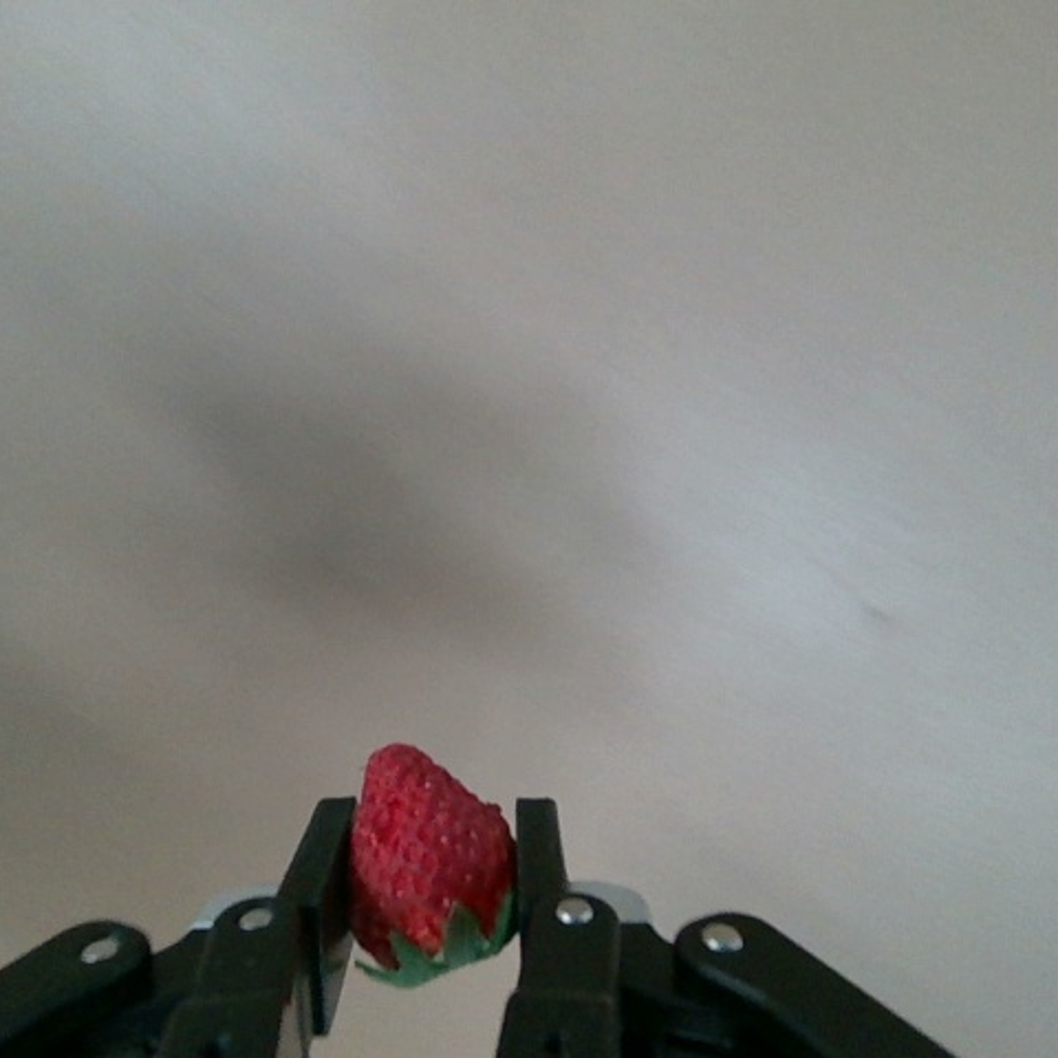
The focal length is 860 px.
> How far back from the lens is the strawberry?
roughly 0.134 m
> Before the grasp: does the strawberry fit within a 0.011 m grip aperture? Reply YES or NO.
NO
